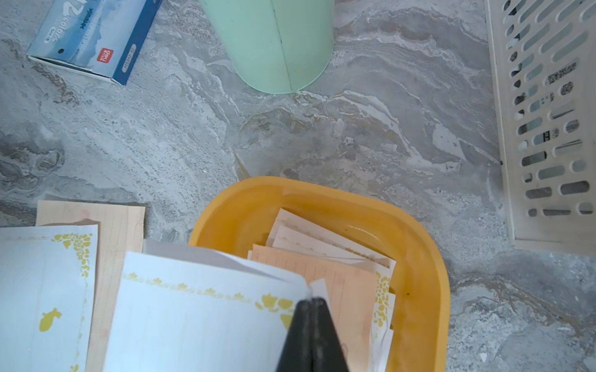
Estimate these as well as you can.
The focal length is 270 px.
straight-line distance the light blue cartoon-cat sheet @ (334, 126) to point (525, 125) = Not in view
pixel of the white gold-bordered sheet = (191, 326)
